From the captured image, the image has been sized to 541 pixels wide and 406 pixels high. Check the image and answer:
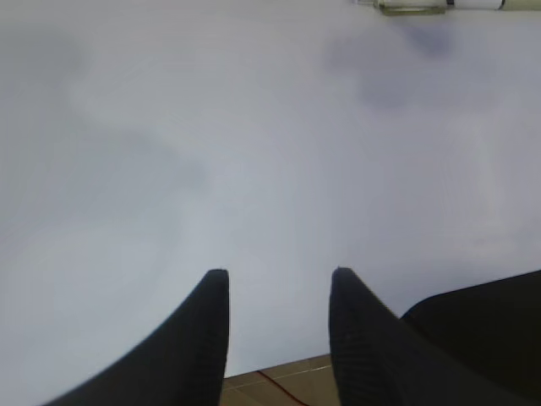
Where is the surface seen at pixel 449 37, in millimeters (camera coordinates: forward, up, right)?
(289, 105, 123)

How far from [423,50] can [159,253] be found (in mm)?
242

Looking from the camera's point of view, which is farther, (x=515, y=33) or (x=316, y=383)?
(x=316, y=383)

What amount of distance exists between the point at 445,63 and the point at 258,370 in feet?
0.865

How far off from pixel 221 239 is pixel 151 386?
0.250 meters

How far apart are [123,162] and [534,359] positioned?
32.7 centimetres

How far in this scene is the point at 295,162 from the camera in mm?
305

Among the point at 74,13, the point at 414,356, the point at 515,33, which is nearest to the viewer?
the point at 414,356

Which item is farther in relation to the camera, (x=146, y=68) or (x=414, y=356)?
(x=146, y=68)

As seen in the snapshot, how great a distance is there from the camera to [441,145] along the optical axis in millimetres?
294

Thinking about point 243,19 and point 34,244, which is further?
point 34,244

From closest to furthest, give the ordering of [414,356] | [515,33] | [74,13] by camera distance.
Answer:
[414,356] → [515,33] → [74,13]

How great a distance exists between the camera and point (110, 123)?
31.6 centimetres

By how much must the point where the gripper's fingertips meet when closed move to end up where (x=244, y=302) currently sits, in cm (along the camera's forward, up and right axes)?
(19.7, -5.4, -2.2)

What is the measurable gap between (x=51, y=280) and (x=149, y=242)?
0.282 feet

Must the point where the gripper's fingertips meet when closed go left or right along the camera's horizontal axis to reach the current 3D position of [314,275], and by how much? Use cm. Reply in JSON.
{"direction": "right", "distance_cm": 3.0}

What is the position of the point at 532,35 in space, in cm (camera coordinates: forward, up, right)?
(28.4, 10.4, 17.8)

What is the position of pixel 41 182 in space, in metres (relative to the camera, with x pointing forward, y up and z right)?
(0.325, 0.006, -0.177)

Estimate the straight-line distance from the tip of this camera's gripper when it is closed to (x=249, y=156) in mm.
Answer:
197

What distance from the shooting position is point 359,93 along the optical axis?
0.975 feet

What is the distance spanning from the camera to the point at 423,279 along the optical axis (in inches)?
11.92

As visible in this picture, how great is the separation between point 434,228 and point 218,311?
0.778 ft

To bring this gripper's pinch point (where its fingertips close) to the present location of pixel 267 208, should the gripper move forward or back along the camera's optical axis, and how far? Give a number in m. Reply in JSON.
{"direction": "forward", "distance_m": 0.189}

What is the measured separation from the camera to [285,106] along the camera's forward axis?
0.303 m

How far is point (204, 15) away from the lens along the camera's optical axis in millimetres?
304

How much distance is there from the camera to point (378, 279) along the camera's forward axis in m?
0.306

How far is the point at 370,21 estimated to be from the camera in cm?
29.3
